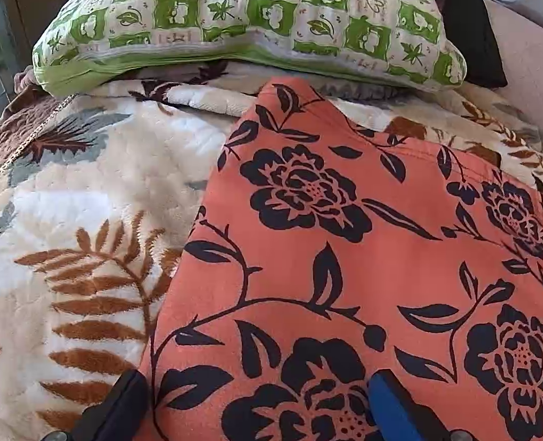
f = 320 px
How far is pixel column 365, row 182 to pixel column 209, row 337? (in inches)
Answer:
approx. 5.3 inches
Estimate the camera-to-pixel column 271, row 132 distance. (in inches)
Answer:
approx. 8.0 inches
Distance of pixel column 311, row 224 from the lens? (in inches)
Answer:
approx. 6.2 inches
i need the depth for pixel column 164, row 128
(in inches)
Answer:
approx. 10.9 inches
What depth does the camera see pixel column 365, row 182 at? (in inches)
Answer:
approx. 7.7 inches
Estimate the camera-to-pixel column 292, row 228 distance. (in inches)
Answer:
approx. 6.1 inches
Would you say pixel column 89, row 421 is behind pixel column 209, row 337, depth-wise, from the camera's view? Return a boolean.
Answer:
false
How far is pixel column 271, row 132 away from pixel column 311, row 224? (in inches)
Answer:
approx. 3.0 inches
